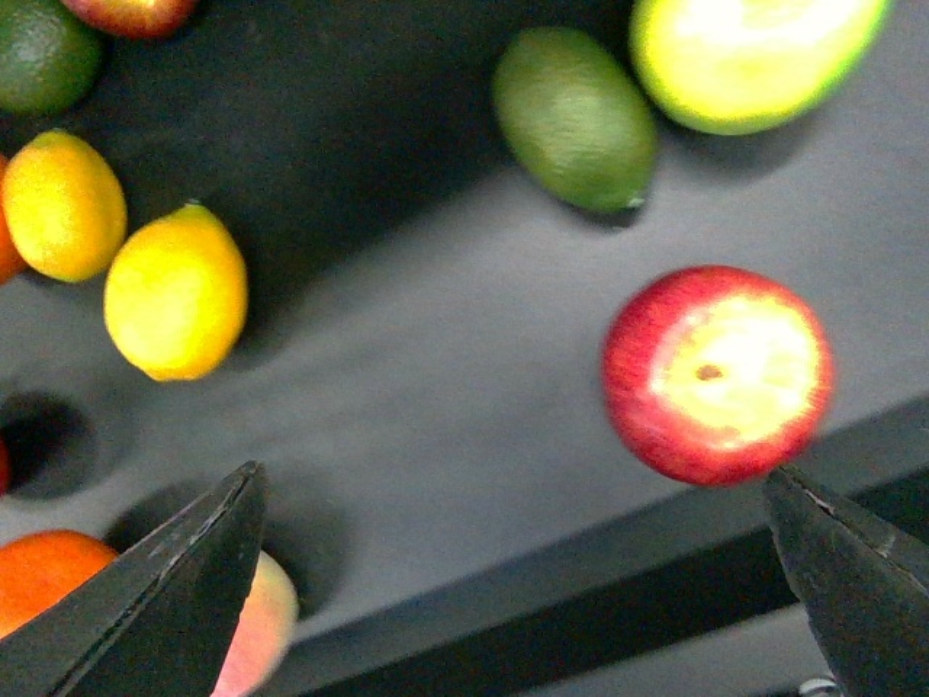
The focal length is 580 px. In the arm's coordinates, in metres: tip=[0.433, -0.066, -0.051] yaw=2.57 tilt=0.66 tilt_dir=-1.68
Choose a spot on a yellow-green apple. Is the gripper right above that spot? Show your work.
Yellow-green apple: pixel (756, 44)
Where the gripper would land: (603, 428)
Error right in the image ~ 0.056 m
Error up in the image ~ 0.130 m
Image right, in the arm's axes = (cos(yaw), sin(yaw)) = (cos(2.57), sin(2.57)) = (-0.841, 0.541)
Image up, in the arm's axes = (-sin(yaw), cos(yaw)) = (-0.541, -0.841)
Move = error right * image right + error up * image up = 0.056 * (-0.841, 0.541) + 0.130 * (-0.541, -0.841) = (-0.117, -0.079) m
Goal = tip + move = (0.433, -0.066) + (-0.117, -0.079) = (0.316, -0.145) m
Length of the move = sqrt((-0.117)**2 + (-0.079)**2) = 0.141 m
Lined up (within 0.02 m)? 0.141 >= 0.02, so no
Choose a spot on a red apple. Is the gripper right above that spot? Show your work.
Red apple: pixel (716, 373)
Where the gripper would land: (603, 428)
Error right in the image ~ 0.043 m
Error up in the image ~ 0.023 m
Image right, in the arm's axes = (cos(yaw), sin(yaw)) = (cos(2.57), sin(2.57)) = (-0.841, 0.541)
Image up, in the arm's axes = (-sin(yaw), cos(yaw)) = (-0.541, -0.841)
Move = error right * image right + error up * image up = 0.043 * (-0.841, 0.541) + 0.023 * (-0.541, -0.841) = (-0.049, 0.004) m
Goal = tip + move = (0.433, -0.066) + (-0.049, 0.004) = (0.384, -0.062) m
Length of the move = sqrt((-0.049)**2 + 0.004**2) = 0.049 m
Lined up (within 0.02 m)? 0.049 >= 0.02, so no
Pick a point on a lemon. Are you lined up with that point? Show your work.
Lemon: pixel (176, 292)
Where the gripper would land: (603, 428)
Error right in the image ~ -0.193 m
Error up in the image ~ 0.059 m
Image right, in the arm's axes = (cos(yaw), sin(yaw)) = (cos(2.57), sin(2.57)) = (-0.841, 0.541)
Image up, in the arm's axes = (-sin(yaw), cos(yaw)) = (-0.541, -0.841)
Move = error right * image right + error up * image up = -0.193 * (-0.841, 0.541) + 0.059 * (-0.541, -0.841) = (0.130, -0.154) m
Goal = tip + move = (0.433, -0.066) + (0.130, -0.154) = (0.563, -0.220) m
Length of the move = sqrt(0.130**2 + (-0.154)**2) = 0.202 m
Lined up (within 0.02 m)? 0.202 >= 0.02, so no
